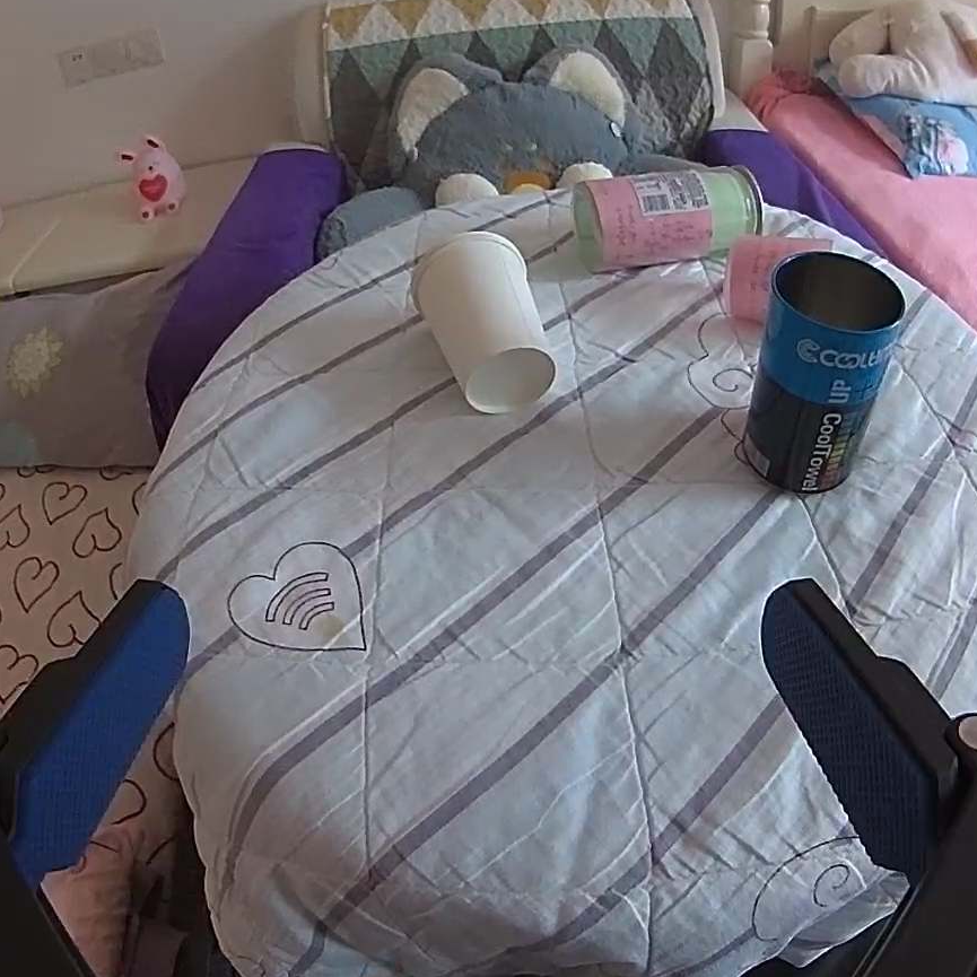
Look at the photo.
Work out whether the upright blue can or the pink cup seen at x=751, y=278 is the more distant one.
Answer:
Comparing the upright blue can with the pink cup seen at x=751, y=278, the object at greater depth is the pink cup.
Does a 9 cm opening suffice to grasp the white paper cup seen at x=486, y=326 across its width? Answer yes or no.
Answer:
Yes
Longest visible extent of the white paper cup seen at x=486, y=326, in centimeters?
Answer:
The physical length of the white paper cup seen at x=486, y=326 comes to roughly 10.9 cm.
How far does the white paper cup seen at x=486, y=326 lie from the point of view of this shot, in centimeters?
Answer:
The white paper cup seen at x=486, y=326 lies at roughly 37.7 cm from the camera.
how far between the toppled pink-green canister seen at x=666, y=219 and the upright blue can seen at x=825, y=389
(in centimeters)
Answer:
The estimated distance from the upright blue can to the toppled pink-green canister is 21.7 cm.
